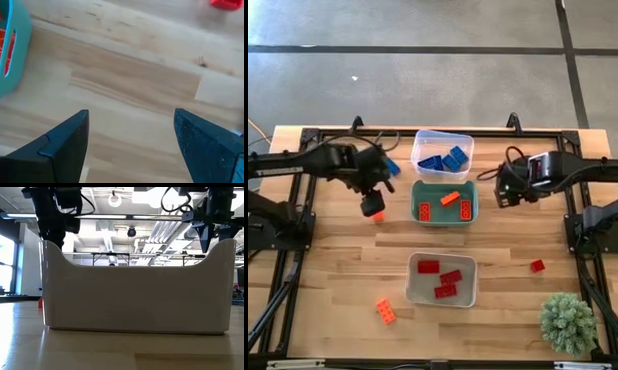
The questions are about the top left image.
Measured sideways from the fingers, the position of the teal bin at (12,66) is 121 millimetres to the left.
